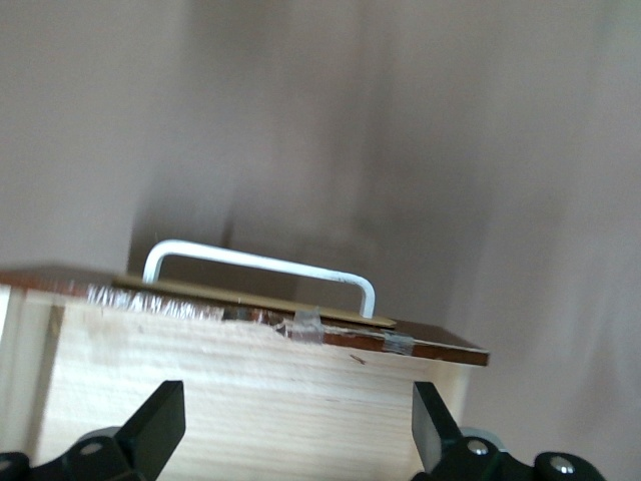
camera depth of the spot at (1, 130):
379 mm
distance between the spot at (1, 130) and the spot at (116, 117):
109 mm
depth at the spot at (108, 192):
396 mm
more distant: the spot at (448, 148) or the spot at (322, 405):
the spot at (448, 148)
direct distance the spot at (322, 405)–the spot at (592, 114):
451 mm
